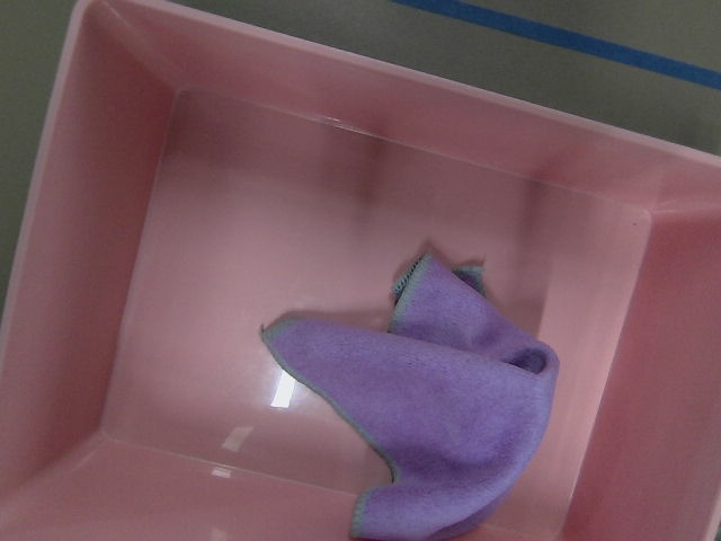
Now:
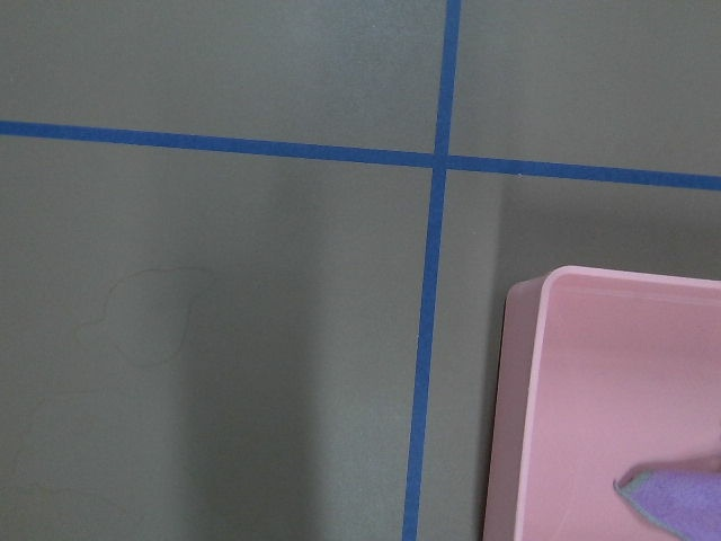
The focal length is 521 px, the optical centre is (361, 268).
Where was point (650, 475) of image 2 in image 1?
[296, 321]
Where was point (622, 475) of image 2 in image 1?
[271, 320]
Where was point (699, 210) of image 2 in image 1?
[407, 33]
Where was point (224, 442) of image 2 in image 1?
out of view
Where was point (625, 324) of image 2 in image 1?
[301, 151]
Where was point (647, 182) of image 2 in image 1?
out of view
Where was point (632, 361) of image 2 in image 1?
[302, 195]
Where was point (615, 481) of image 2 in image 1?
[262, 326]
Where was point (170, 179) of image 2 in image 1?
out of view
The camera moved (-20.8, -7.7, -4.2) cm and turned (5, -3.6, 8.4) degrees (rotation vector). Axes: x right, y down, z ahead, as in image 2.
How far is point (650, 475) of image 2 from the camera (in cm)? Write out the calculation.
In image 1: (296, 321)
Lens distortion: small
Corrected for the turn = (296, 321) rotated by (-5, 3.6, -8.4) degrees = (340, 374)
Shift in x = 340 - 650 = -310 px
Pixels from centre = 340 - 361 = -21 px
Depth = (focal length * move right - pixels from centre * move ahead) / shift = (521 * (-20.8) - (-21) * (-4.2)) / (-310) = (-10836.8 - 88.2) / (-310) = -10925 / (-310) = 35.2 cm
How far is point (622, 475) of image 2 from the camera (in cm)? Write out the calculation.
In image 1: (271, 320)
Lens distortion: small
Corrected for the turn = (271, 320) rotated by (-5, 3.6, -8.4) degrees = (315, 376)
Shift in x = 315 - 622 = -307 px
Pixels from centre = 315 - 361 = -46 px
Depth = (focal length * move right - pixels from centre * move ahead) / shift = (521 * (-20.8) - (-46) * (-4.2)) / (-307) = (-10836.8 - 193.2) / (-307) = -11030 / (-307) = 35.9 cm
